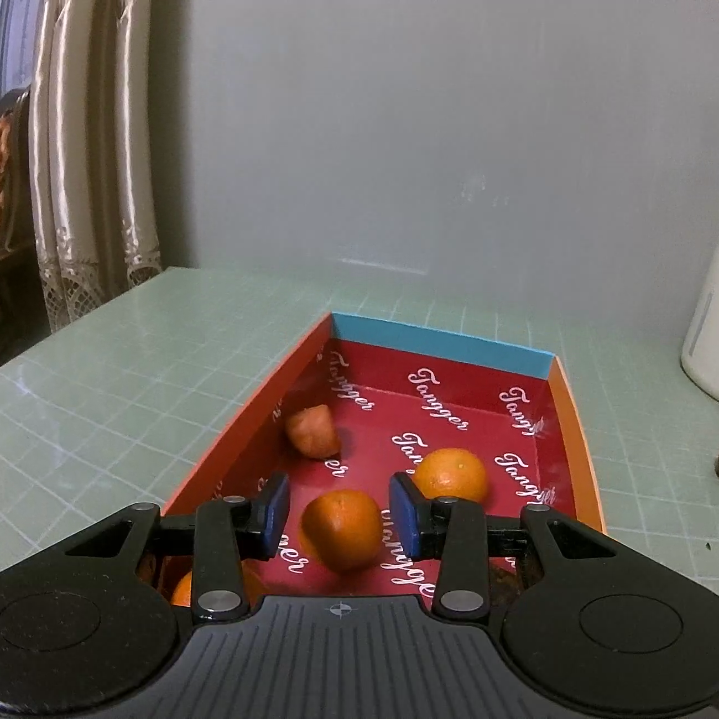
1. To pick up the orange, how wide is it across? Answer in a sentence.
To grasp the orange, the gripper must open about 3.3 cm.
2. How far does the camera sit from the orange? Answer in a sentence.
In camera coordinates, the orange has a depth of 16.4 cm.
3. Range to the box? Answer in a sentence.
The distance between the camera and the box comes out to 19.9 cm.
